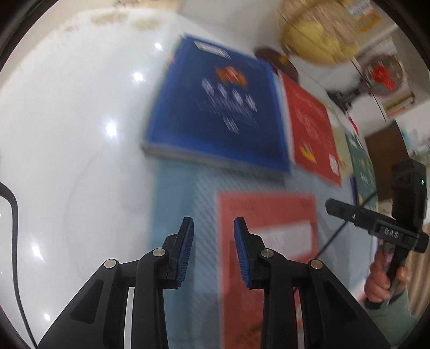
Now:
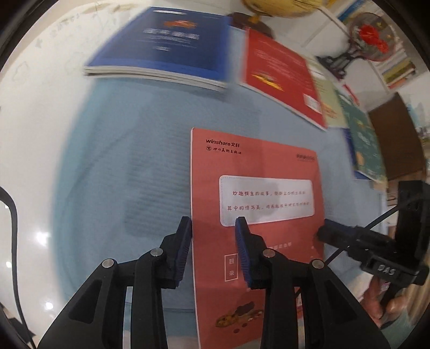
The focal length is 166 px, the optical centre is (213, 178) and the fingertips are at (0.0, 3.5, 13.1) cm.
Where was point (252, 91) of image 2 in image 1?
[299, 171]
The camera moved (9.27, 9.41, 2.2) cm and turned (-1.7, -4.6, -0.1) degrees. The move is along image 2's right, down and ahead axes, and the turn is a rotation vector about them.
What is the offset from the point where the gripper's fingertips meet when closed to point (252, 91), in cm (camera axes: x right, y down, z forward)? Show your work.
Same point in image 1: (299, 171)
Lens distortion: too large to triangulate
Depth by eye ≈ 18.5 cm
Right of the camera ≈ 5.0 cm
Down from the camera ≈ -11.0 cm
From the fingertips = (right, down, depth) - fingertips = (5.0, -11.0, 18.5) - (0.0, 3.5, 13.1) = (5.0, -14.5, 5.4) cm
Between the fingers? no
